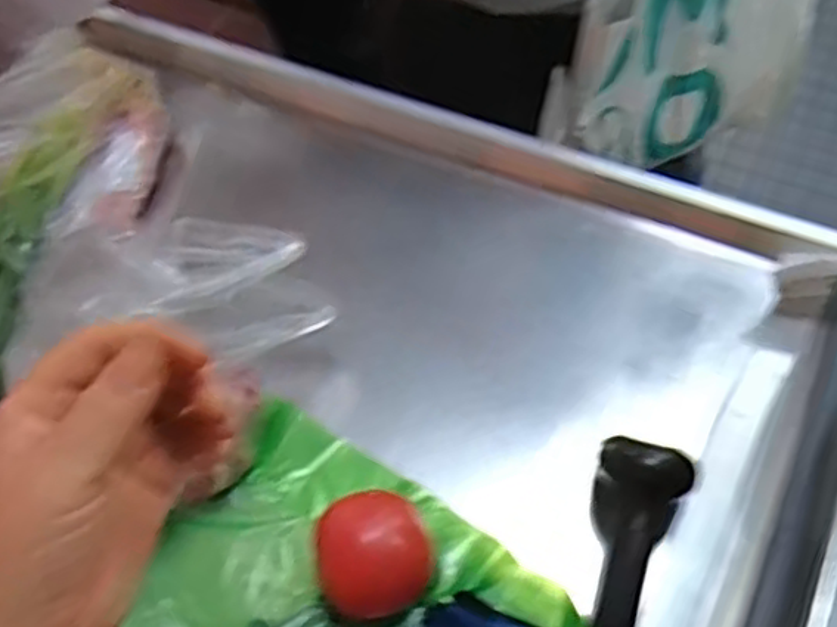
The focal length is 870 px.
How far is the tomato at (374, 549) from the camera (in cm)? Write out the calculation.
Opposite edges: (372, 490), (372, 624)
Physical span ≈ 8.3 cm
Apparent span = 624 − 490 = 134 px
Distance = focal length × physical span / apparent span = 870 × 8.3 / 134 = 53.9 cm
